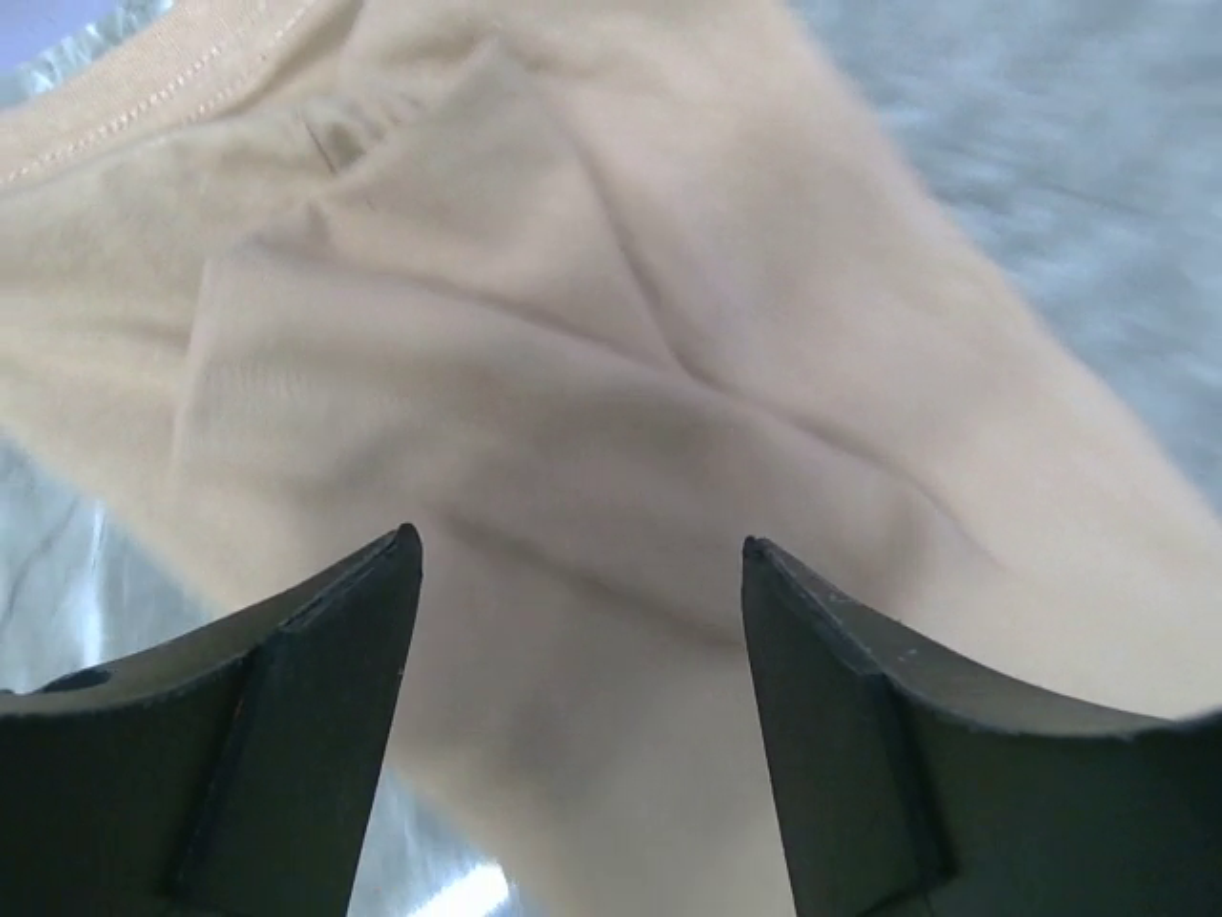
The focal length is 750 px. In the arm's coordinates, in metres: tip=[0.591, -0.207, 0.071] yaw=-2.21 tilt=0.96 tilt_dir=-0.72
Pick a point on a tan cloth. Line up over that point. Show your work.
Tan cloth: pixel (583, 287)
Where the gripper would land: (566, 545)
Error right in the image: about 0.003 m
Error up in the image: about 0.065 m
Image right, in the arm's axes = (cos(yaw), sin(yaw)) = (cos(-2.21), sin(-2.21)) = (-0.597, -0.803)
Image up, in the arm's axes = (-sin(yaw), cos(yaw)) = (0.803, -0.597)
Move = error right * image right + error up * image up = 0.003 * (-0.597, -0.803) + 0.065 * (0.803, -0.597) = (0.050, -0.041) m
Target = tip + move = (0.591, -0.207) + (0.050, -0.041) = (0.641, -0.248) m
Length of the move = sqrt(0.050^2 + (-0.041)^2) = 0.065 m
Lined up to begin with (within 0.02 m)? 0.065 >= 0.02, so no
